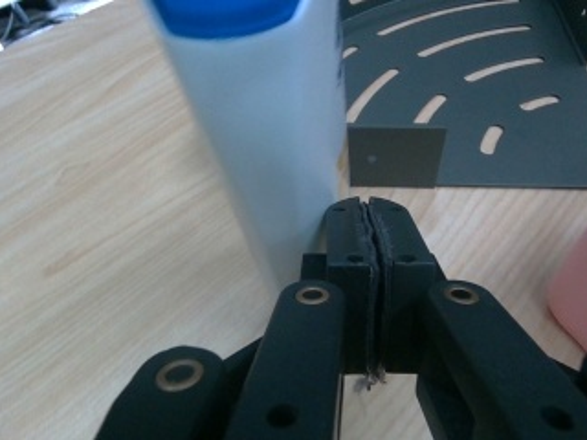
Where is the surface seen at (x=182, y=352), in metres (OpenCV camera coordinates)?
(-0.017, 0.021, 0.063)

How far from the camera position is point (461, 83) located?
244 millimetres

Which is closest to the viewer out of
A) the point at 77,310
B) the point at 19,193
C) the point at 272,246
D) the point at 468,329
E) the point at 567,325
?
the point at 468,329

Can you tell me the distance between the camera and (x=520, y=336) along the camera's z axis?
59 mm

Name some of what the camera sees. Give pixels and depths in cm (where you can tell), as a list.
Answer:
- blue cap (228, 11)
- dark fan-shaped slotted rack (490, 101): 23.0 cm

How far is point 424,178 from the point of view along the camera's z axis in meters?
0.194

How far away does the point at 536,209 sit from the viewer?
0.593 ft

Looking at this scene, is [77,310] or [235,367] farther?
[77,310]

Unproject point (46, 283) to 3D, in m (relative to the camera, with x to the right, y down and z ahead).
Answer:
(-0.116, 0.030, 0.197)

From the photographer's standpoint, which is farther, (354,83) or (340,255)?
(354,83)

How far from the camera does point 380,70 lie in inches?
10.33

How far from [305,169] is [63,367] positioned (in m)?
0.135

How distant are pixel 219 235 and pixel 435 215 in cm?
10.6

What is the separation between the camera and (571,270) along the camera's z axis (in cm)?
13.0

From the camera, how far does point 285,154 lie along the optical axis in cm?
10.6

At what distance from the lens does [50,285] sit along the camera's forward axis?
195 mm

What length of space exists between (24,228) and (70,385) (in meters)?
0.098

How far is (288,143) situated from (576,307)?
11.8 centimetres
